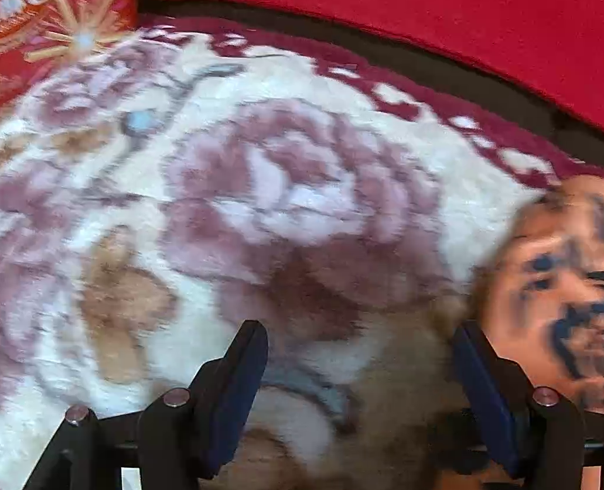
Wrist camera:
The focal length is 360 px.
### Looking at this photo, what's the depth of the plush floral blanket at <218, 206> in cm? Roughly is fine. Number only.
16

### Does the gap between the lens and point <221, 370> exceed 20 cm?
no

